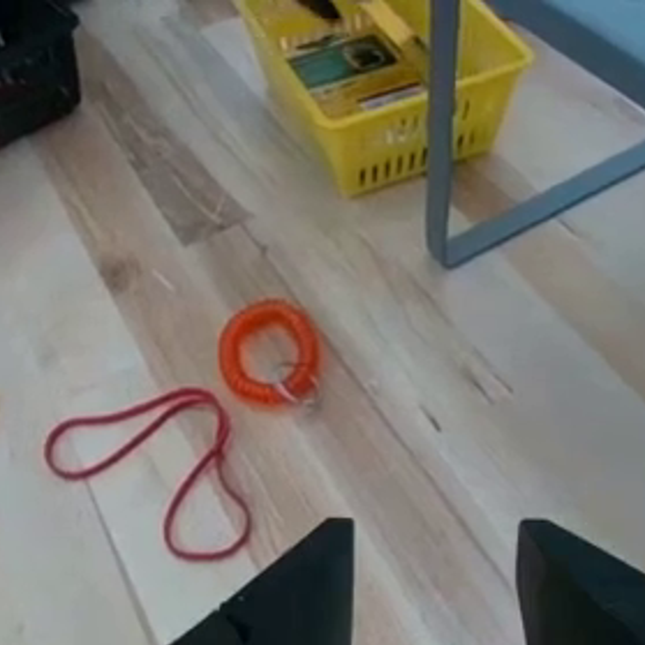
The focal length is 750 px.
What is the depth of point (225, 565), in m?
0.29
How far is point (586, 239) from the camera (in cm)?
37.3
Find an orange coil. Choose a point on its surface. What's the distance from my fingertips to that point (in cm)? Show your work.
Where the fingertips would meet: pixel (439, 546), depth ≈ 10.9 cm
Orange coil: pixel (269, 313), depth ≈ 35.2 cm
Ahead = object depth − fingertip depth = 35.2 − 10.9 = 24.3 cm
Right of the fingertips ≈ -5.6 cm
Down from the fingertips ≈ -6.8 cm
Straight-line distance = √(ahead² + right² + down²) = √(24.3² + (-5.6)² + (-6.8)²) = 25.8 cm
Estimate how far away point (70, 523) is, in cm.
30.3
